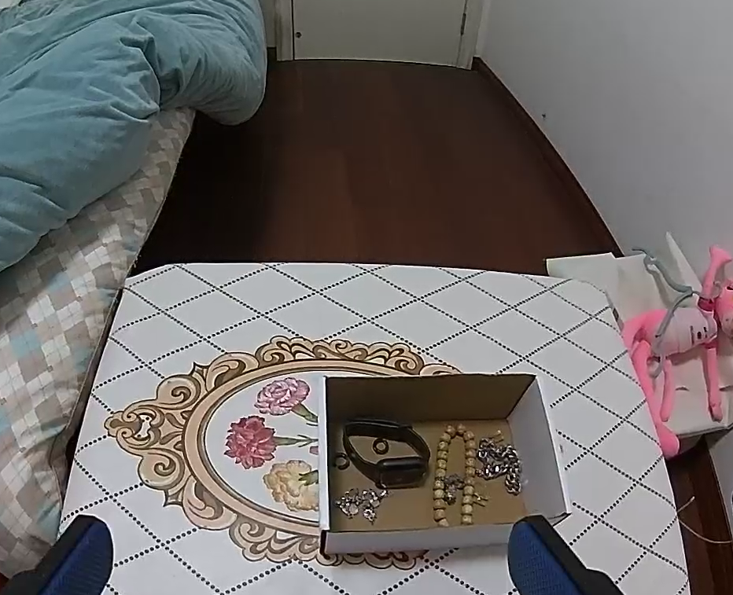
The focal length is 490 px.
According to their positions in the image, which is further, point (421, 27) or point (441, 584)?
point (421, 27)

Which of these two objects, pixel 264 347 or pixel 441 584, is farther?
pixel 264 347

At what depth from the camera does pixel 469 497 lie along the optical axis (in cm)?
35.9

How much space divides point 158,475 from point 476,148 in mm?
1551

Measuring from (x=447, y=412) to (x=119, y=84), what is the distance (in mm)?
548

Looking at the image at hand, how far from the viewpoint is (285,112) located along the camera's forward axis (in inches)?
66.28

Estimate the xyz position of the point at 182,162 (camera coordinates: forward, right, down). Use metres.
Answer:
(1.421, -0.565, -0.448)

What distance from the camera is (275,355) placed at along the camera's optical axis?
1.460ft

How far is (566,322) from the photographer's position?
1.680 ft

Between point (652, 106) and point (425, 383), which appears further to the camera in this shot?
point (652, 106)

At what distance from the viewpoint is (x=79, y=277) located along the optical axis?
0.469 m

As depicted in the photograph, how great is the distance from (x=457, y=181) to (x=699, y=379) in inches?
36.30

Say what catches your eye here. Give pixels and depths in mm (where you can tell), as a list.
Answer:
- white cardboard box [547,442]: 341 mm
- silver chain [500,461]
- black watch [386,453]
- pink plush toy [689,332]: 777 mm
- wooden bead bracelet [453,481]

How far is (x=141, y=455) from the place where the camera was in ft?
1.186

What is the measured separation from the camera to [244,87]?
0.942 m

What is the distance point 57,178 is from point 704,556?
1272 mm

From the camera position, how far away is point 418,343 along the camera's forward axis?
471 millimetres

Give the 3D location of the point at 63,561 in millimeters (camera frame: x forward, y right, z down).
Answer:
(68, -58, 49)
